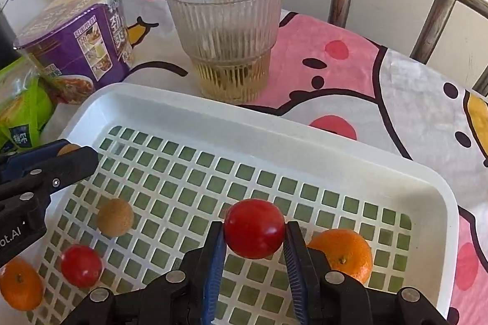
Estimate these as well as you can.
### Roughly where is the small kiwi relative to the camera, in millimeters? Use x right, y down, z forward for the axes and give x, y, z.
(-89, 35, 145)

